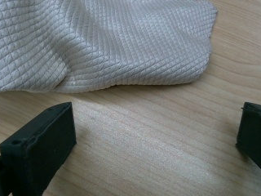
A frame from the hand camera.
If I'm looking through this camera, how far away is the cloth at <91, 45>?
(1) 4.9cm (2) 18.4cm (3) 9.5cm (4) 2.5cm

(3) 9.5cm

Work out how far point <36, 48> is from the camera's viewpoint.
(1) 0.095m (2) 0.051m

(1) 0.095m

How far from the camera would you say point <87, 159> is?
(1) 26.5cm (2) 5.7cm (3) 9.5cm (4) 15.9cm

(3) 9.5cm

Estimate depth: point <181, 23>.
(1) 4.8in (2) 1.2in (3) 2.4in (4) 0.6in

(1) 4.8in

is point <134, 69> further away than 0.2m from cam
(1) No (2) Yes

(1) No

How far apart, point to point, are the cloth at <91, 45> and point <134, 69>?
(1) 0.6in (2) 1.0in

(2) 1.0in

